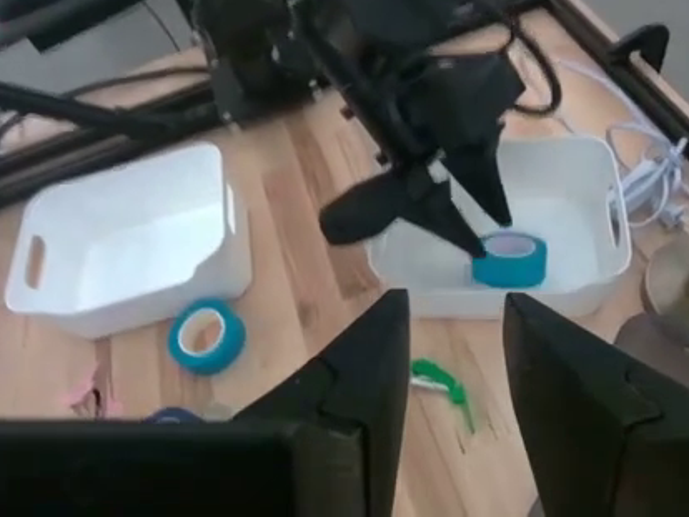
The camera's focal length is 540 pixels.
Any idea how wide the blue tape roll at pixel (x=208, y=318) is in inches? Tell me briefly.
Answer:
My estimate is 2.4 in.
How far away from the viewer does the blue tape roll at pixel (x=208, y=318) sit in inches? Tell me briefly.
Answer:
Its depth is about 19.4 in.
